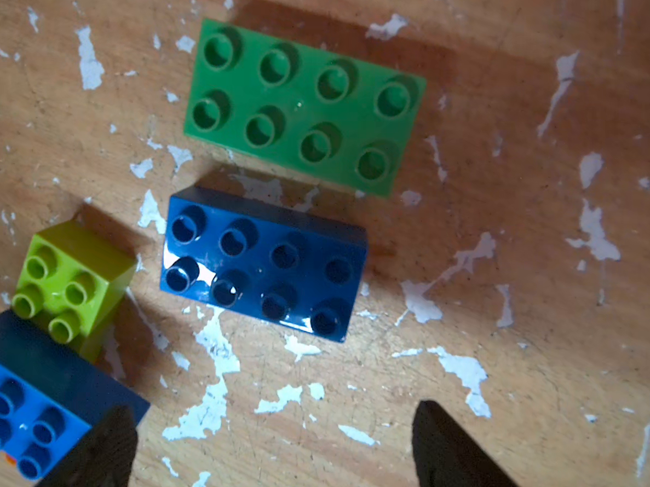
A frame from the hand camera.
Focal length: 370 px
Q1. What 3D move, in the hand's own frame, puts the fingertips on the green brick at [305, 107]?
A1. right 0.7 cm; up 6.7 cm; forward 4.2 cm

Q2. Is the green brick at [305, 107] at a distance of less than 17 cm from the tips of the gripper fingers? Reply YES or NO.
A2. YES

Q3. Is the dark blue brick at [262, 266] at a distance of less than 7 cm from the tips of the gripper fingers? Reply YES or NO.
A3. YES

